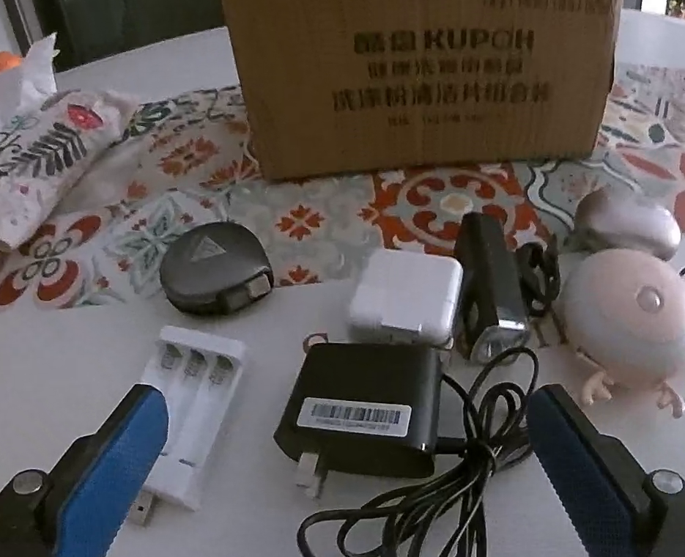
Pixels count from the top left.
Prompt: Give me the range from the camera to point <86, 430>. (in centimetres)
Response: 17.8

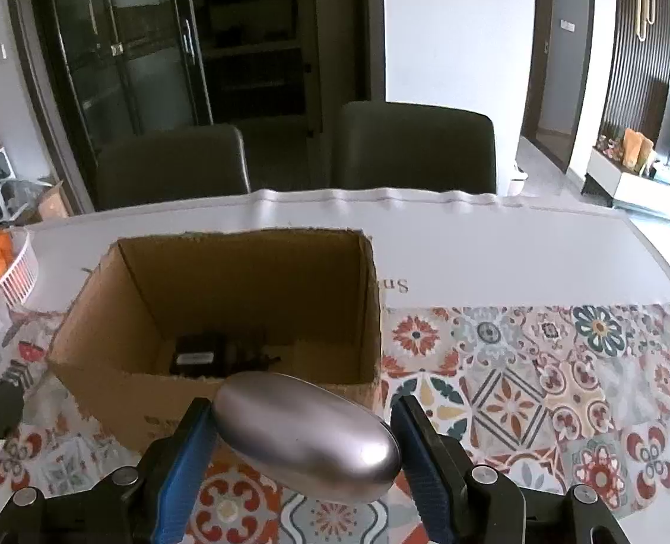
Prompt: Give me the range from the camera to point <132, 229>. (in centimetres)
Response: 59.5

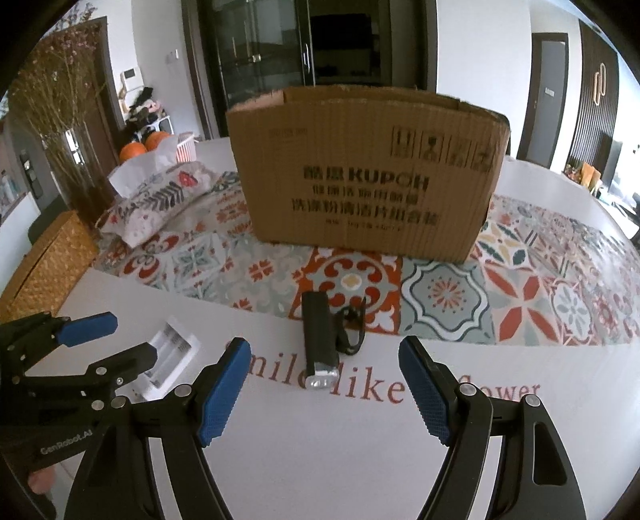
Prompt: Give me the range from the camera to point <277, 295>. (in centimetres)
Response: 22.2

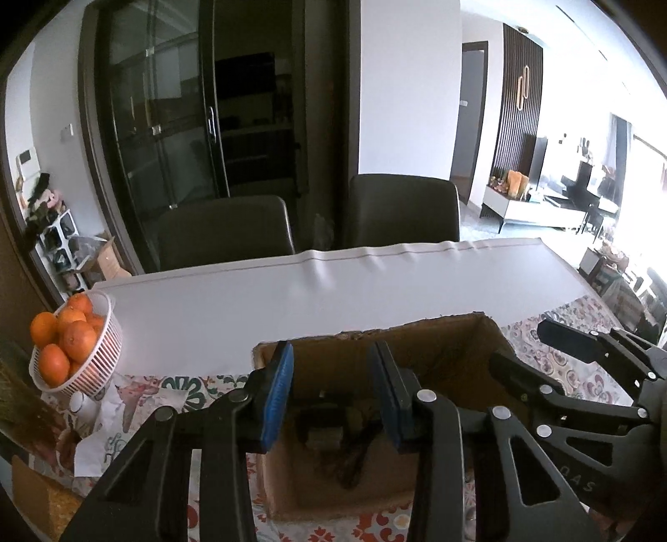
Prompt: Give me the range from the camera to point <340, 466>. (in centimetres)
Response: 23.9

